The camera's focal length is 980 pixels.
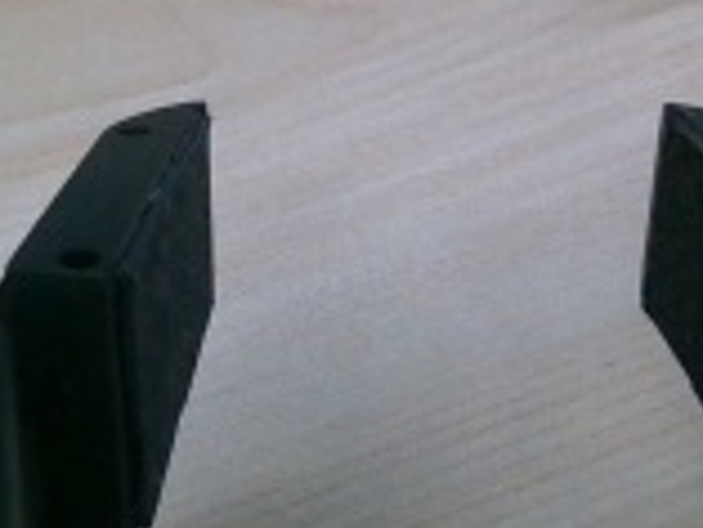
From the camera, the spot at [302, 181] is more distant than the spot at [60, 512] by 8.0 centimetres.
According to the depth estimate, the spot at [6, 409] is 6.7 centimetres from the camera.
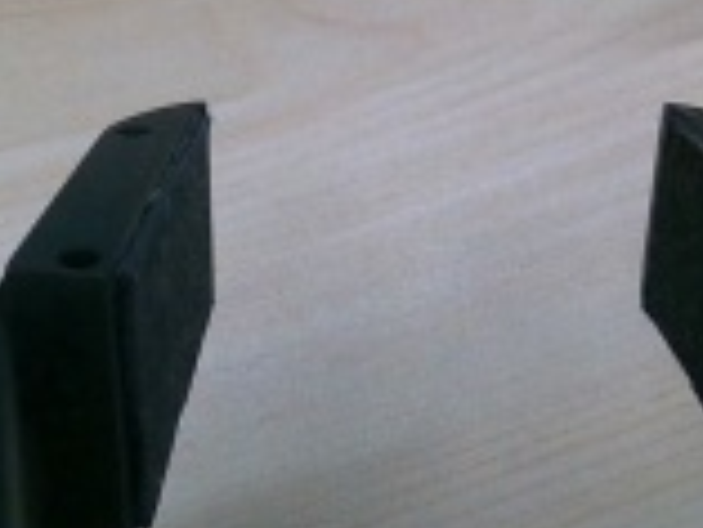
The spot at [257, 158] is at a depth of 16.2 centimetres.
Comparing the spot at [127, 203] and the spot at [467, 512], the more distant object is the spot at [467, 512].
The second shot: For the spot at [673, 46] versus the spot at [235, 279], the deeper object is the spot at [673, 46].
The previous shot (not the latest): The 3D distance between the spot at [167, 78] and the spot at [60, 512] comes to 10.3 centimetres.
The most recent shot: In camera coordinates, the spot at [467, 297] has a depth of 15.3 centimetres.
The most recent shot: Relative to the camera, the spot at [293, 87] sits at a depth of 16.9 centimetres.
